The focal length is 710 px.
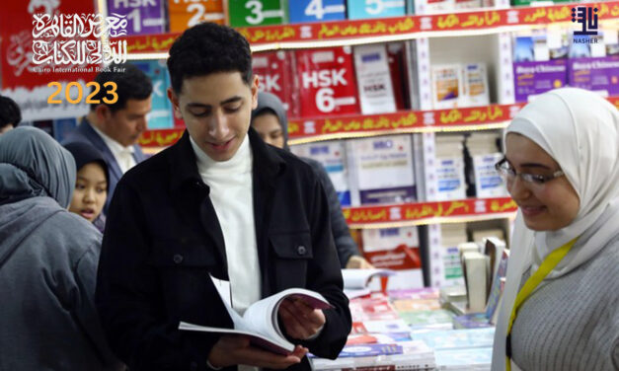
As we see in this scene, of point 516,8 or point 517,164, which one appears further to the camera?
point 516,8

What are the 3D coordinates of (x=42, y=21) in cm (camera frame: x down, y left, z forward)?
(-90, 145, 387)

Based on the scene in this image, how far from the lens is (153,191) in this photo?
5.04 feet

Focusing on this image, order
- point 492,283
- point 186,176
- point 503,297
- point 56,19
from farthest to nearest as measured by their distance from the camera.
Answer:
point 56,19
point 492,283
point 503,297
point 186,176

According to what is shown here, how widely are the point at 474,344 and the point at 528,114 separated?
3.00ft

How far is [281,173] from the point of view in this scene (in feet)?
5.32

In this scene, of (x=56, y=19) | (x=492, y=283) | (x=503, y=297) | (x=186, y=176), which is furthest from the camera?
(x=56, y=19)

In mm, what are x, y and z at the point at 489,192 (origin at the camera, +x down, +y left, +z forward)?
(46, -1119, 4430)

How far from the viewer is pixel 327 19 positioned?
4301mm

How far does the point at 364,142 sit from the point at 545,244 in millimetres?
2768

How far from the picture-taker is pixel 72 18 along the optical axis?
392 cm

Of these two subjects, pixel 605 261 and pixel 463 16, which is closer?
pixel 605 261

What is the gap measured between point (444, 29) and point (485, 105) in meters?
0.55

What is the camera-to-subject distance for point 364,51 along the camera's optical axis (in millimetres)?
4477

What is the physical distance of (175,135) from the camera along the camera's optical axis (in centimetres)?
422

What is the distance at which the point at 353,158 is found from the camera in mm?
4453

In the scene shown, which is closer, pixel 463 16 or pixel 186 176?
pixel 186 176

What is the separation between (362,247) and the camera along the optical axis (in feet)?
14.6

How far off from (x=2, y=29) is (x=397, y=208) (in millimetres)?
2456

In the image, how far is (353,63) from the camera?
447 centimetres

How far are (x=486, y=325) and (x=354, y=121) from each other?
1927 mm

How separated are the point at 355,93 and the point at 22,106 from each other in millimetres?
1941

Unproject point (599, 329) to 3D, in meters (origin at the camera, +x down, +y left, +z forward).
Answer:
(0.30, -0.61, 1.50)
